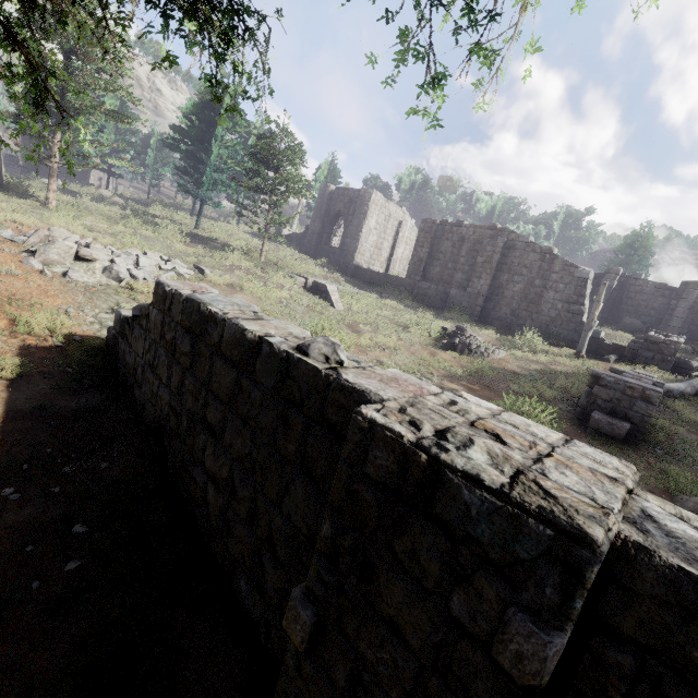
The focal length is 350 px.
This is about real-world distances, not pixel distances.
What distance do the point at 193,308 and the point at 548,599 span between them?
172 inches

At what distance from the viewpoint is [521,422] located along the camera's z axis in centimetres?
250

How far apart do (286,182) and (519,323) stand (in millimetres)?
15947

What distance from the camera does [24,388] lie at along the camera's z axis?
5453 millimetres

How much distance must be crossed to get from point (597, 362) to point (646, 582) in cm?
1786

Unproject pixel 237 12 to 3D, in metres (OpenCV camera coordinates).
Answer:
(-0.60, -1.79, 1.86)

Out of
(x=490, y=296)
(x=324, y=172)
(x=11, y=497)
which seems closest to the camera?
(x=11, y=497)

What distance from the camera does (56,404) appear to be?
17.7ft

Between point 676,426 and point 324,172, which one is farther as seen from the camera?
point 324,172

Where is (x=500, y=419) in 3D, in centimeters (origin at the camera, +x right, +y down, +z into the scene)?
(106, 50, 246)

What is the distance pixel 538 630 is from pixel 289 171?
889 inches

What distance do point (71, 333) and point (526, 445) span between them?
8.56m

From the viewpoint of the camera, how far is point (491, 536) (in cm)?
152

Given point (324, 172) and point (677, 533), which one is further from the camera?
point (324, 172)

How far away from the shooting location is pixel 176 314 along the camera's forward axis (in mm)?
4852

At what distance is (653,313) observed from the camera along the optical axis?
23.7 m

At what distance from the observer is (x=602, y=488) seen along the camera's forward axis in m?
1.76

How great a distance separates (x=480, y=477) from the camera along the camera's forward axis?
160 centimetres

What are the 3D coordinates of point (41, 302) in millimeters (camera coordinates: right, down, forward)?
(-6831, -1031, 7766)

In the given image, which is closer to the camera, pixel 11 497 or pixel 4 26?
pixel 4 26

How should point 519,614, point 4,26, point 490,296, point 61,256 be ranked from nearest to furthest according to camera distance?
point 519,614 → point 4,26 → point 61,256 → point 490,296

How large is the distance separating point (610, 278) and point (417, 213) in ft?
191

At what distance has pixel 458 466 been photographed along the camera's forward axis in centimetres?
166
